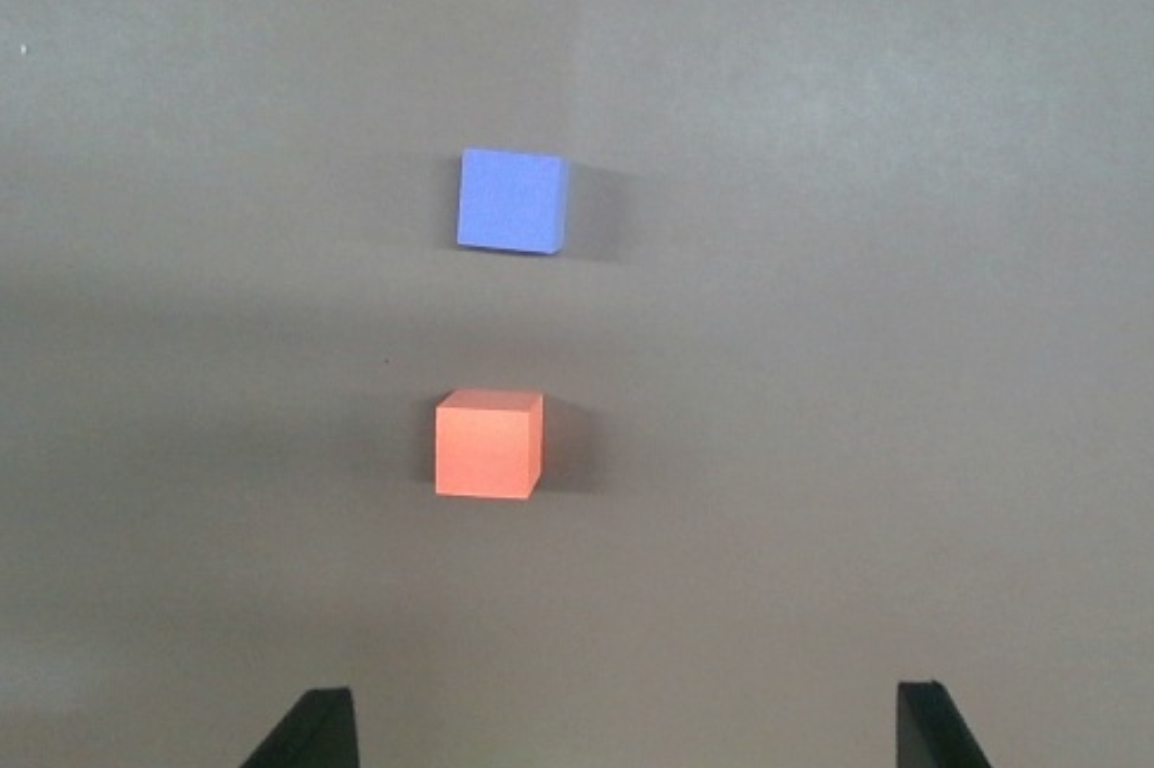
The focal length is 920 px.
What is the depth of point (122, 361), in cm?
65.9
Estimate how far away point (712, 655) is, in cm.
70.2
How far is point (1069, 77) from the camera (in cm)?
61.5
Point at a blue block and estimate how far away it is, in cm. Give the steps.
Position in the image: (510, 190)
Edges: (459, 197), (566, 206)
Span in the image = √((566 - 459)² + (206 - 197)²) = 107 px
True span ≈ 6.7 cm
Distance from the camera = focal length · true span / span in the image = 920 · 6.7 / 107 = 57.6 cm
